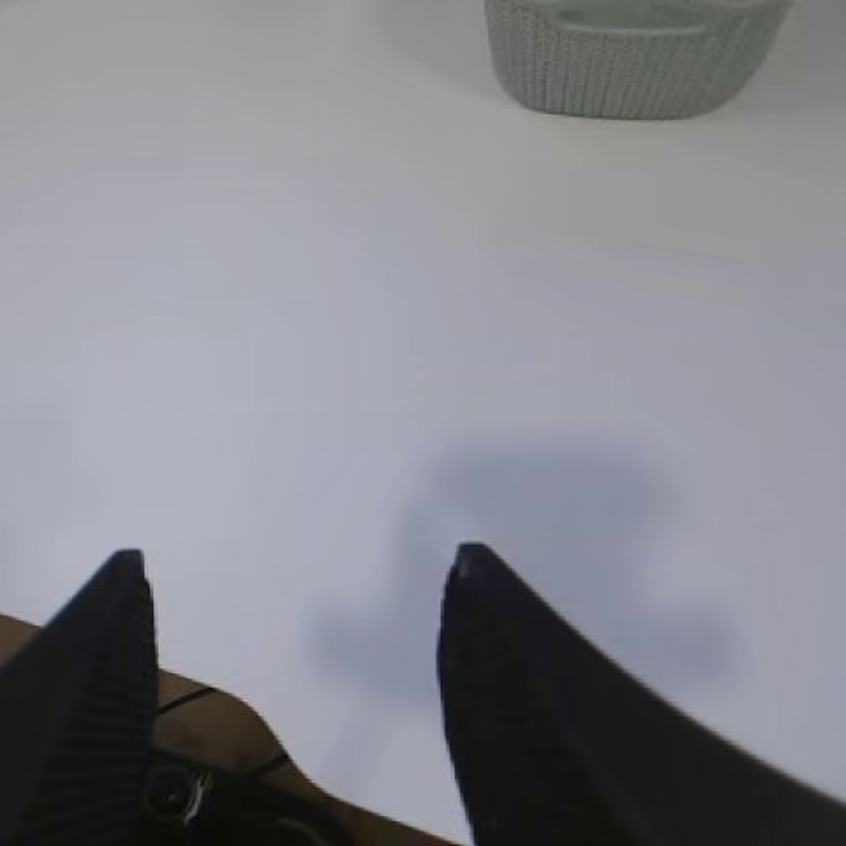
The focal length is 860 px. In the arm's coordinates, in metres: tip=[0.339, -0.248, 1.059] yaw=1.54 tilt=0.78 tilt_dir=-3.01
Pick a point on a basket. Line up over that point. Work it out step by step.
Basket: at (640, 60)
Spot straight below the gripper: (379, 653)
Gap right in the image ≈ 0.139 m
Gap up in the image ≈ 0.271 m
Image right, in the arm's axes = (cos(yaw), sin(yaw)) = (cos(1.54), sin(1.54)) = (0.031, 1.000)
Image up, in the arm's axes = (-sin(yaw), cos(yaw)) = (-1.000, 0.031)
Move = gap right × image right + gap up × image up = 0.139 × (0.031, 1.000) + 0.271 × (-1.000, 0.031) = (-0.267, 0.147) m
Target = tip + move = (0.339, -0.248) + (-0.267, 0.147) = (0.072, -0.101) m
Distance to move = √((-0.267)² + 0.147²) = 0.305 m
Lined up already (within 0.02 m)? 0.305 ≥ 0.02, so no
